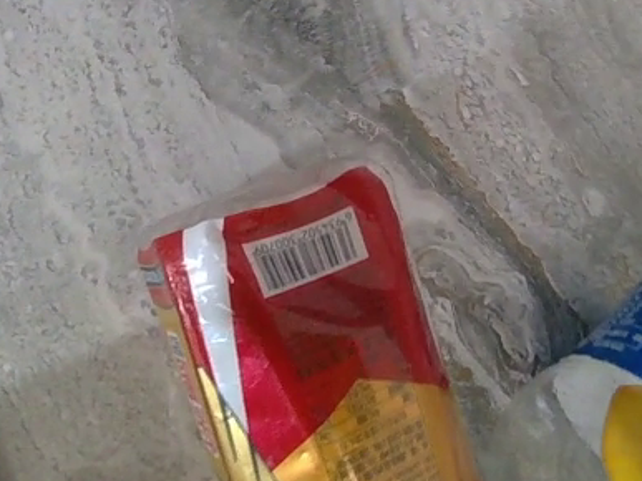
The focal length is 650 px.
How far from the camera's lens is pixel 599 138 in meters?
0.25

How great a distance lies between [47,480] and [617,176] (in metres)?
0.22

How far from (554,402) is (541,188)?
79 mm

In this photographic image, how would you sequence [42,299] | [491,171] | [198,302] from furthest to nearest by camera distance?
[491,171], [42,299], [198,302]

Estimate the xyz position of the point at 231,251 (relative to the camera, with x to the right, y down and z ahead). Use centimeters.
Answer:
(-1.8, 0.2, 13.1)

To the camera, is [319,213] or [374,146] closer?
[319,213]

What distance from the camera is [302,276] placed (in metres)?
0.14

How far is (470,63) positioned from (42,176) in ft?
0.48

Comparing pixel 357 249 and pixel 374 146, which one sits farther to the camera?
pixel 374 146

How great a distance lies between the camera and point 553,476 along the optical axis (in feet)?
0.61

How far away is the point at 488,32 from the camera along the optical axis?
23.3 cm

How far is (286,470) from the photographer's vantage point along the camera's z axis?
0.446 feet

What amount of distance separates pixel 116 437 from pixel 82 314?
3.3 centimetres

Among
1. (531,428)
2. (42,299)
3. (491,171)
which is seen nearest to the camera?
(42,299)

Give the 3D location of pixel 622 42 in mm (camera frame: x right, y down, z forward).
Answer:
(119, -79, 260)

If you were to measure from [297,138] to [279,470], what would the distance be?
0.10 metres

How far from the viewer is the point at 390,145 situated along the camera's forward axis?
21.2cm

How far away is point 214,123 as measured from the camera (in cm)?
18.8

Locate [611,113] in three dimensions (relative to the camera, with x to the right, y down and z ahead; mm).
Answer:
(110, -49, 254)

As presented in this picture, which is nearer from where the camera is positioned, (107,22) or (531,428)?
(107,22)

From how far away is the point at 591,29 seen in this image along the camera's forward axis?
254mm

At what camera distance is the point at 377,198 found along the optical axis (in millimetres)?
141

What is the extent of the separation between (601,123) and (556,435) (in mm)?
123
